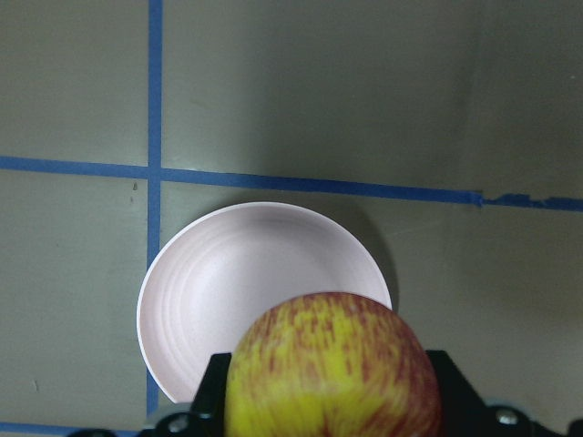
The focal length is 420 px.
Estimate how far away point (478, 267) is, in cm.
34.8
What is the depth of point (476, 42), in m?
0.310
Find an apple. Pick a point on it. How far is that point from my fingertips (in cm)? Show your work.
Where the fingertips would meet: at (326, 371), depth ≈ 16.0 cm
Apple: at (329, 364), depth ≈ 11.2 cm
Ahead = object depth − fingertip depth = 11.2 − 16.0 = -4.8 cm
Right of the fingertips ≈ -0.3 cm
Down from the fingertips ≈ -1.9 cm
Distance = √(ahead² + right² + down²) = √((-4.8)² + (-0.3)² + (-1.9)²) = 5.2 cm
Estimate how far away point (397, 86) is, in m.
0.317
